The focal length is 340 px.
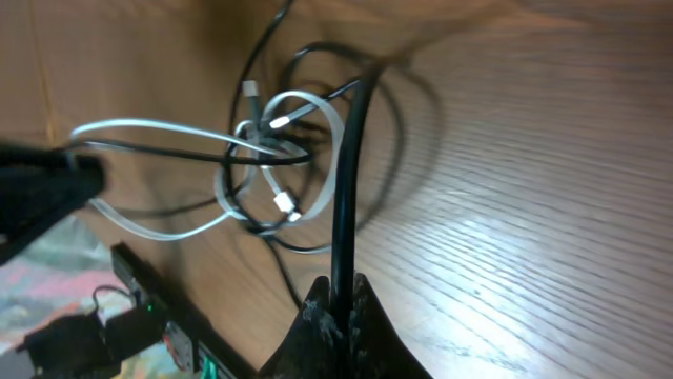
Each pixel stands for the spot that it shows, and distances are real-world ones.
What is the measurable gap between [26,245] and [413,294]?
0.254 m

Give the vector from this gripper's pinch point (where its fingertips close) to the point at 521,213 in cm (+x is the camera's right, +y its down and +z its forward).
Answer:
(10.0, -2.1, 8.6)

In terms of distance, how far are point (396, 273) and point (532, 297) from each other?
0.085m

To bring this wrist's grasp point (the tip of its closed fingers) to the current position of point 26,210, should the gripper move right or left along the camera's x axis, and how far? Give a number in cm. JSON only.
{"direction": "left", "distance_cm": 18.8}

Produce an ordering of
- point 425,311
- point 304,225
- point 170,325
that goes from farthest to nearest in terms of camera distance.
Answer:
point 170,325 → point 304,225 → point 425,311

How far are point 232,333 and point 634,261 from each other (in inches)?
15.85

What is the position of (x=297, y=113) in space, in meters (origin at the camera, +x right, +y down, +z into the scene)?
(-0.027, -0.056, 0.255)

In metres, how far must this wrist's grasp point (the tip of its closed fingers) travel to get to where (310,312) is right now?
0.022

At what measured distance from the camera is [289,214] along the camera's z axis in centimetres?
29.8

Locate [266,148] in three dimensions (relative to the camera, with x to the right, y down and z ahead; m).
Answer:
(-0.053, -0.031, 0.273)

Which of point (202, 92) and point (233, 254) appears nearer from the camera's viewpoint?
point (202, 92)

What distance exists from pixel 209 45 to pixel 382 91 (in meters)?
0.199

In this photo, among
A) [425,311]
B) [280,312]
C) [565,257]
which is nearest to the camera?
[565,257]

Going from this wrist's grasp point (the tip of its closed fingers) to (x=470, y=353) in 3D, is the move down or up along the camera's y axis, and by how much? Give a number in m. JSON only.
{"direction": "down", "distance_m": 0.071}

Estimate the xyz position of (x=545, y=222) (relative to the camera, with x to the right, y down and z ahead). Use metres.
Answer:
(0.109, 0.018, 0.174)

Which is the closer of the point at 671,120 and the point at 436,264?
the point at 671,120

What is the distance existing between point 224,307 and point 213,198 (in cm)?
14.3

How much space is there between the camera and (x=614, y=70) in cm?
14.5

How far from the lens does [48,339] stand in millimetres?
408

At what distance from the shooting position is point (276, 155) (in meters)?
0.276

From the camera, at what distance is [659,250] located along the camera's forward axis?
14.8 cm

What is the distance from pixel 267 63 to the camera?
28.2 cm

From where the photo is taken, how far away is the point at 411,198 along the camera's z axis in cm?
22.2

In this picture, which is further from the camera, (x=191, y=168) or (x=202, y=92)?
(x=191, y=168)

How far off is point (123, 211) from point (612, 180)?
65.9 centimetres

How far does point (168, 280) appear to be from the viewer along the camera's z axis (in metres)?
0.522

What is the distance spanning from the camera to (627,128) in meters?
0.146
